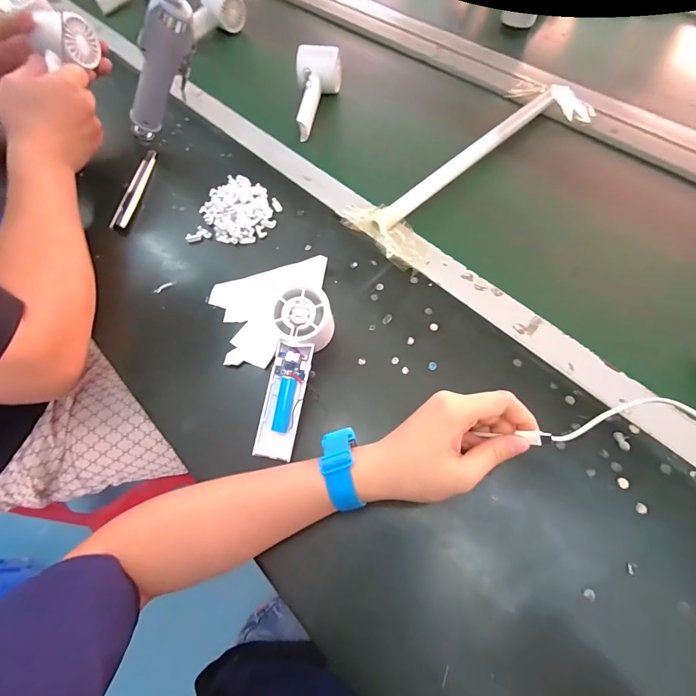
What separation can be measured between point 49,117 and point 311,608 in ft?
1.875

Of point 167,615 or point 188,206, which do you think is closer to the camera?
point 188,206

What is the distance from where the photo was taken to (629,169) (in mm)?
506

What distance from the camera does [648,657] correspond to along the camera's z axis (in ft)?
0.841

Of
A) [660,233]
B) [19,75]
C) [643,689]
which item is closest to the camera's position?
[643,689]

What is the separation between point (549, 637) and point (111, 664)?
296 millimetres

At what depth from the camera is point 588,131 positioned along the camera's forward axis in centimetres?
50.2

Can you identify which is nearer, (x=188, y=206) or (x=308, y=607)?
(x=308, y=607)

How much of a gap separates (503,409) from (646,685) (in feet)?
0.710

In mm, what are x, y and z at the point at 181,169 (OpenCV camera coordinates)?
(-232, -249, 508)

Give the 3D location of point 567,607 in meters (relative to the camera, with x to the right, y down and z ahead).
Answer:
(0.163, 0.193, 0.271)

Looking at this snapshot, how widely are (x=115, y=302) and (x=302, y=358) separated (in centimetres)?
25.3

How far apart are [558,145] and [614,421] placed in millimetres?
419

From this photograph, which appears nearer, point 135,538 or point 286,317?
point 135,538

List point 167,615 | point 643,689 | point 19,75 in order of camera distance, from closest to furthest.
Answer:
point 643,689, point 19,75, point 167,615

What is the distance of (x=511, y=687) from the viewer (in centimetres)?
25.5

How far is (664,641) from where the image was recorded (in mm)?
259

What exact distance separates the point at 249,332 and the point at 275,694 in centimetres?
38.1

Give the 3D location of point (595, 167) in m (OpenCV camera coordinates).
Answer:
(0.355, -0.259, 0.523)

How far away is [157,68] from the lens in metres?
0.415

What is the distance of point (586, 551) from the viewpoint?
0.281 metres

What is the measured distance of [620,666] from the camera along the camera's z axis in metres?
0.258

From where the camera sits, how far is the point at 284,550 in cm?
29.5
